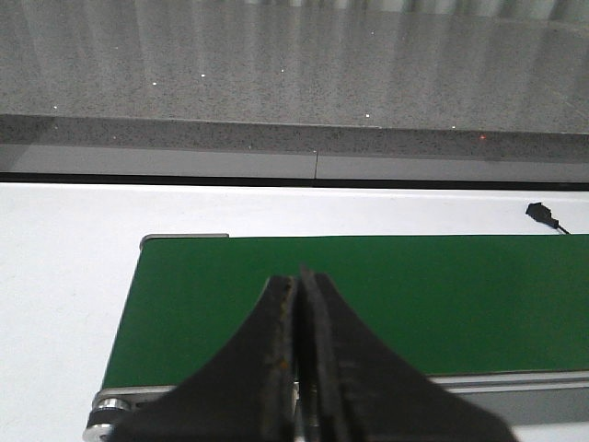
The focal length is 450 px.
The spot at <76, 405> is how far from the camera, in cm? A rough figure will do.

Approx. 35 cm

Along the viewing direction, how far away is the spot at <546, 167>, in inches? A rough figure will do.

Approx. 25 in

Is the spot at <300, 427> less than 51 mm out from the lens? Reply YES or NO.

NO

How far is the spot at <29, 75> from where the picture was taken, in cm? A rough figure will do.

Approx. 64 cm

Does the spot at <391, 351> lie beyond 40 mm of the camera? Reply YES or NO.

YES

